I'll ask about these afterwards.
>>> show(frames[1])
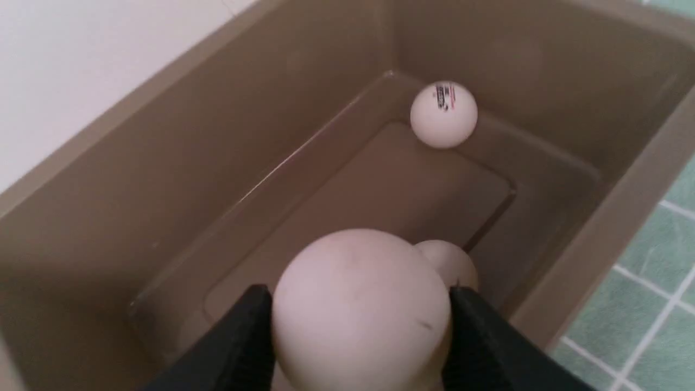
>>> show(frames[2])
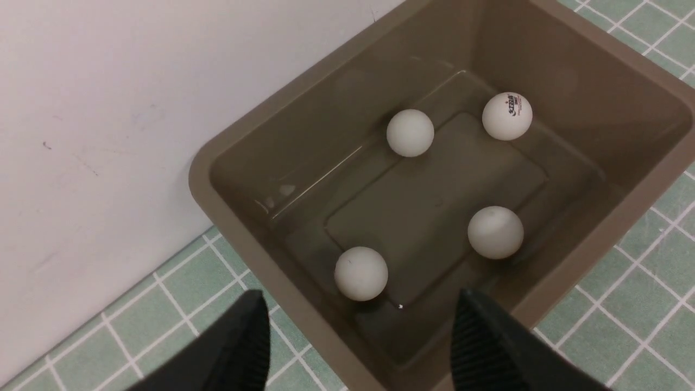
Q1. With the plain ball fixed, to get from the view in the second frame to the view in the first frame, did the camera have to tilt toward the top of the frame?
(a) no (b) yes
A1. a

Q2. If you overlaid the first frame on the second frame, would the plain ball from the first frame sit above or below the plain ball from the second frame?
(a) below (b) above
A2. b

